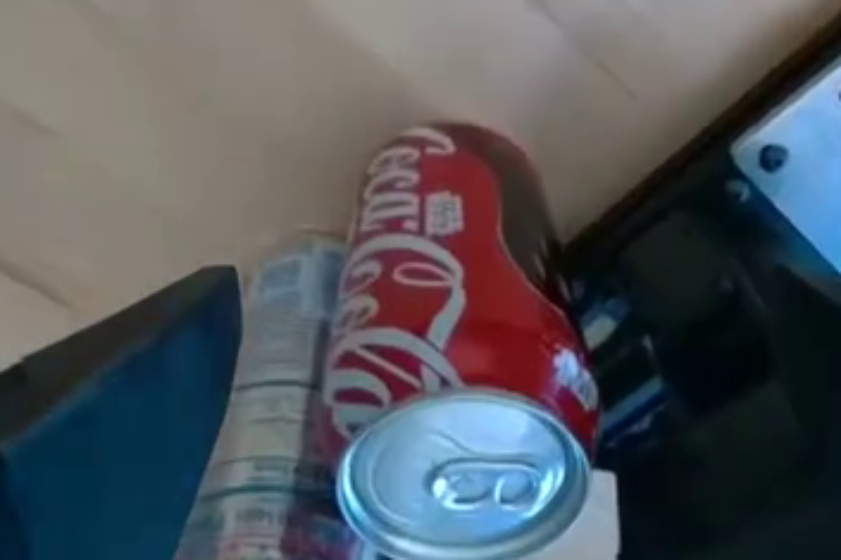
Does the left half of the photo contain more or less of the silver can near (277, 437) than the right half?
More
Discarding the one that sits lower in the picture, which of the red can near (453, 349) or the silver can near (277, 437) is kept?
The red can
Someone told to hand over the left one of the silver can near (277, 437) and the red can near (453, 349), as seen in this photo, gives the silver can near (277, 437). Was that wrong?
No
